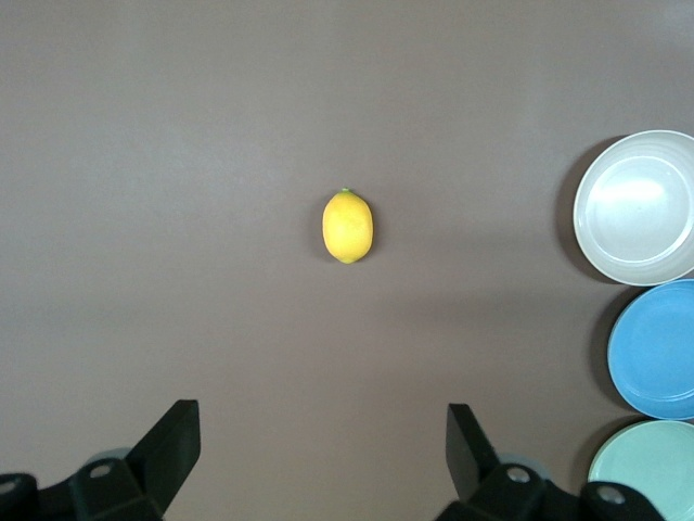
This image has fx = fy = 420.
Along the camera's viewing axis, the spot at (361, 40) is 20.7 inches out.
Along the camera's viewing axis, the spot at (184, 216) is 21.9 inches out.
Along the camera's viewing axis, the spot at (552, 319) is 22.7 inches out.
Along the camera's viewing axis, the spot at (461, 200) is 21.8 inches out.
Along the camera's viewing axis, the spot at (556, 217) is 22.0 inches out.
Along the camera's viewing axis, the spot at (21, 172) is 21.6 inches out.
